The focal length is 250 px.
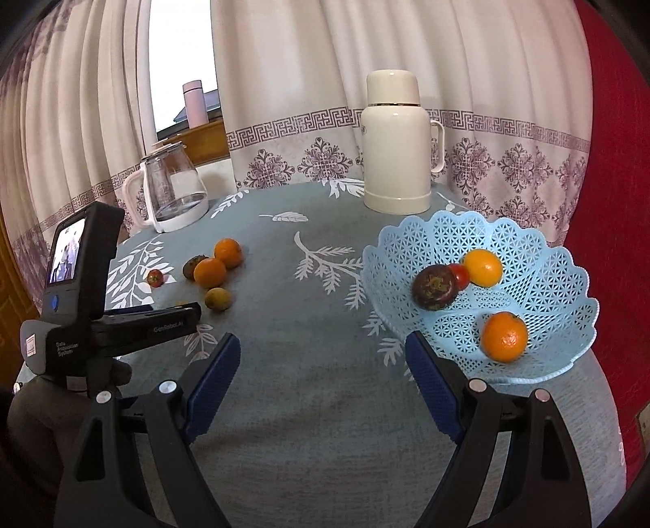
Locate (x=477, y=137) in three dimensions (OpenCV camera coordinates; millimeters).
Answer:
(447, -377, 551)

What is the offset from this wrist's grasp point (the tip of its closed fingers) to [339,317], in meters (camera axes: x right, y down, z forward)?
(0.014, 0.009, 0.092)

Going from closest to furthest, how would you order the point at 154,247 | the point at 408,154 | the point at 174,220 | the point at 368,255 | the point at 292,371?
the point at 292,371
the point at 368,255
the point at 408,154
the point at 154,247
the point at 174,220

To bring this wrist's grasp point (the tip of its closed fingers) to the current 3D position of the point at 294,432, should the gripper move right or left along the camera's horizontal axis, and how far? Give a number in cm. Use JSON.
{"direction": "left", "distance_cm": 1.9}

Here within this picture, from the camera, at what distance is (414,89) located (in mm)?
304

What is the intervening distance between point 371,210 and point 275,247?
18.5 centimetres

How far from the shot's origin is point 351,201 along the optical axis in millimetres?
465

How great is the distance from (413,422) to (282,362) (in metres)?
0.109

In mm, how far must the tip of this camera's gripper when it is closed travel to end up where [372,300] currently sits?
50

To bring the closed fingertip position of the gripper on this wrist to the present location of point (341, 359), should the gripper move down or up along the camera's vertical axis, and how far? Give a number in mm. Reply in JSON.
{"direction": "down", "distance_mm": 34}

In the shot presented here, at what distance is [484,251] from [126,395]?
0.375 meters

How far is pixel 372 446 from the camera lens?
0.121 metres

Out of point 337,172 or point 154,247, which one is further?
point 337,172

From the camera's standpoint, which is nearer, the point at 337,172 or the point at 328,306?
the point at 328,306

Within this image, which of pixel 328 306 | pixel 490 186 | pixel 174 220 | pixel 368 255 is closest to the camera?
pixel 368 255

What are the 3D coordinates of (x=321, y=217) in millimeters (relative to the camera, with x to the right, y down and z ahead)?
(-1, -82, 407)

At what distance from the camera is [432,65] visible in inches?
17.06

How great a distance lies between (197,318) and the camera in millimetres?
226

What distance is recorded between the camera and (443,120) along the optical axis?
1.687 feet

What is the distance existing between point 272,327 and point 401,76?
39.5cm

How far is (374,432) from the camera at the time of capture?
0.130m

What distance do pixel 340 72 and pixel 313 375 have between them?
0.626 m

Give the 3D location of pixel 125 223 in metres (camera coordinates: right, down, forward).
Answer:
(-0.689, -0.154, 0.665)

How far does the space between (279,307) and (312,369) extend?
0.267ft

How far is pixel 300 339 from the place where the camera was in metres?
0.205

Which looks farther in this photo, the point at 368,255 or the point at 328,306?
the point at 328,306

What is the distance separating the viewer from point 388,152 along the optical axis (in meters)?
0.354
